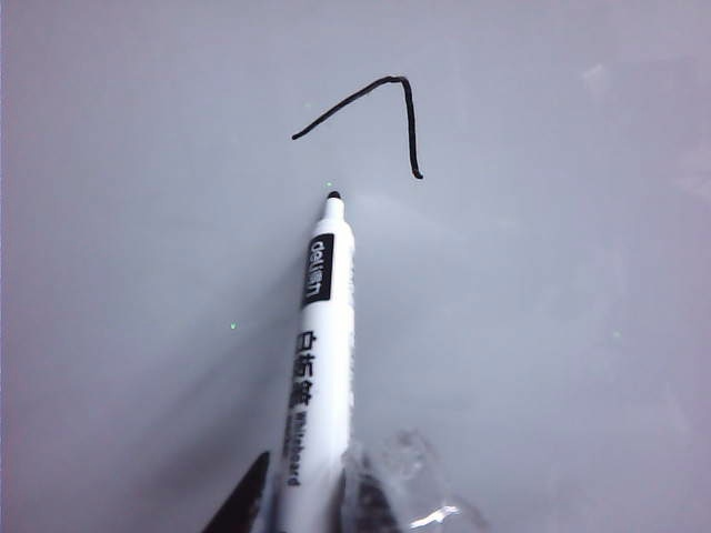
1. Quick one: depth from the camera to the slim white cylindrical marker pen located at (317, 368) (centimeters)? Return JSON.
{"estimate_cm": 11.5}
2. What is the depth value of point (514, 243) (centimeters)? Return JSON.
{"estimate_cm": 16.8}
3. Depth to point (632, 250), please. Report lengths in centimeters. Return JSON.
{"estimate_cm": 15.8}
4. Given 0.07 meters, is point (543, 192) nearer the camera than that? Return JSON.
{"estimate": false}
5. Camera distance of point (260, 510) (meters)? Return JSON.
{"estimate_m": 0.081}
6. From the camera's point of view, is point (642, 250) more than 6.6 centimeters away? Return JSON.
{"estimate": true}
